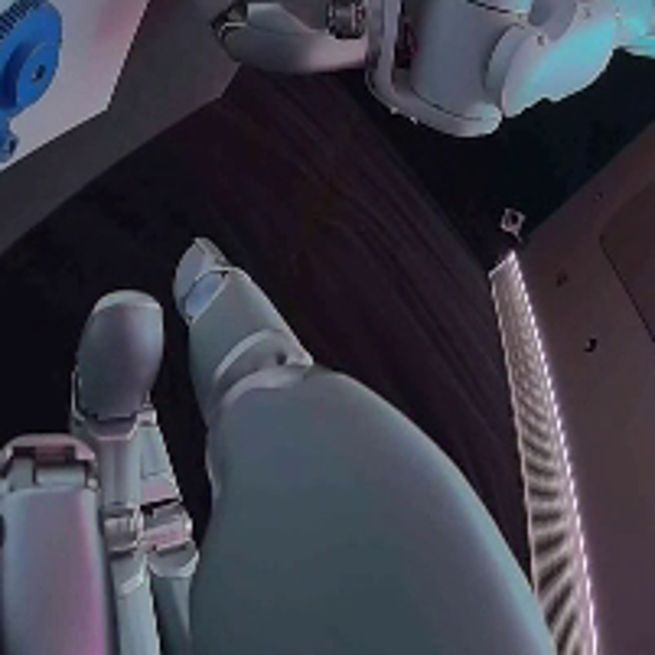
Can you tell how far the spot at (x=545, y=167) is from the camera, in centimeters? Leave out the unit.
288.4
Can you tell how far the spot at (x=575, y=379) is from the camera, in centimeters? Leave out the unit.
195.7
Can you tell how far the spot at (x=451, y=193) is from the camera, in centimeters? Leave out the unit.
287.7
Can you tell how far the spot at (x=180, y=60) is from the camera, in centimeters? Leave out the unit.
46.4
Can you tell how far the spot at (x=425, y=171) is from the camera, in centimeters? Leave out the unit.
285.1
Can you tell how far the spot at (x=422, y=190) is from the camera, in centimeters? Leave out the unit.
281.5
